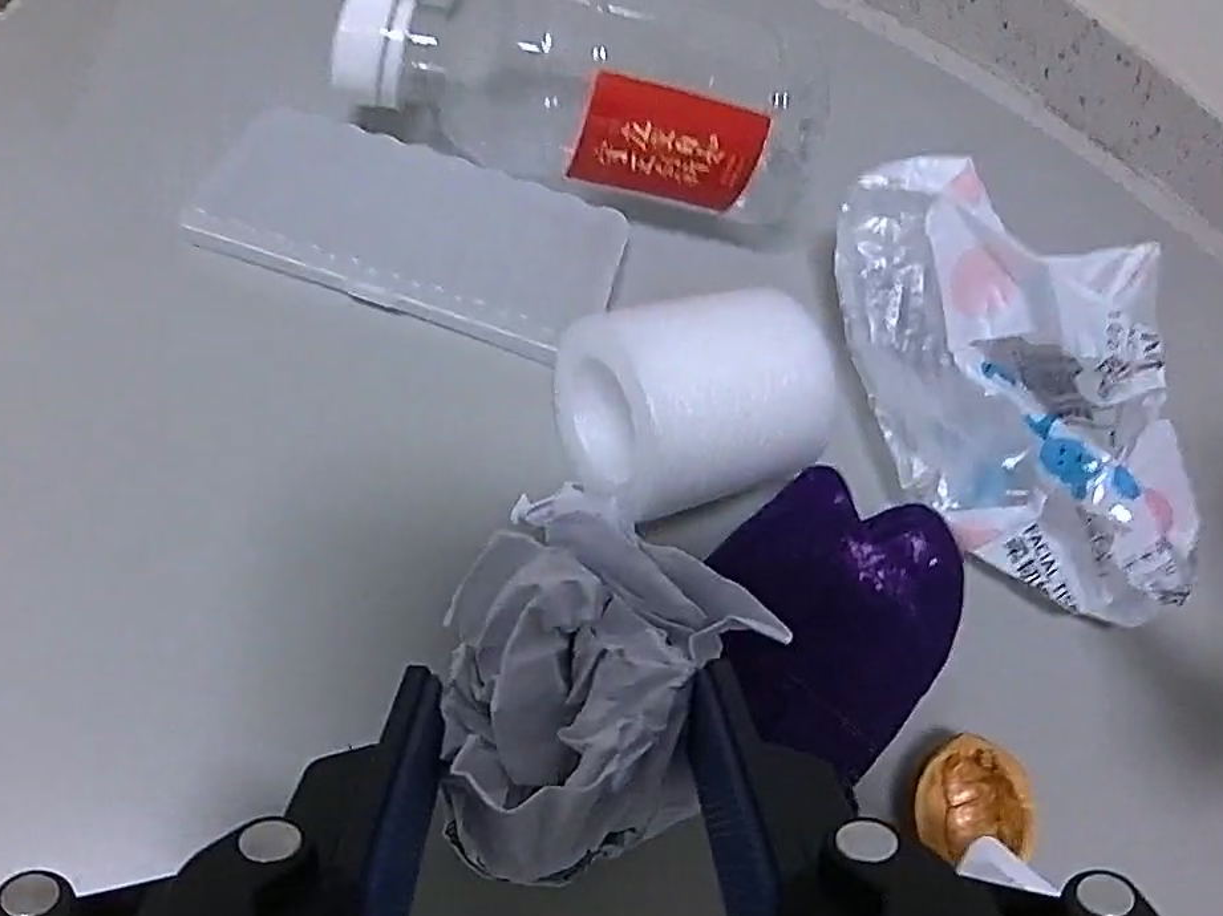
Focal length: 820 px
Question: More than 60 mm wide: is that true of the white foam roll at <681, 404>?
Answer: no

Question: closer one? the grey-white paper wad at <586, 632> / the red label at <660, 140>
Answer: grey-white paper wad

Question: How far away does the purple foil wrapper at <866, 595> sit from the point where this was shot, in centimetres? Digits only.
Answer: 15.2

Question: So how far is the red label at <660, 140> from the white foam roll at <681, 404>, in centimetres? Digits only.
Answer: 7.9

